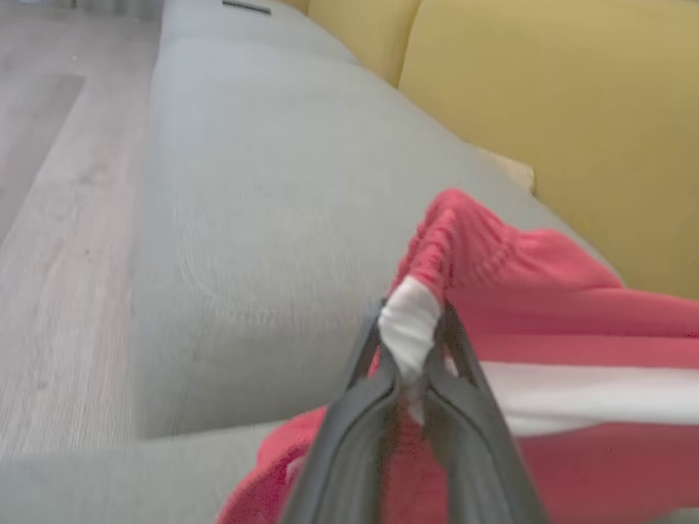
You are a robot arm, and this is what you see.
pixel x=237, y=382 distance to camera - 0.416 meters
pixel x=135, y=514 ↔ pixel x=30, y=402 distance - 0.571 meters
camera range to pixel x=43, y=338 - 0.788 meters
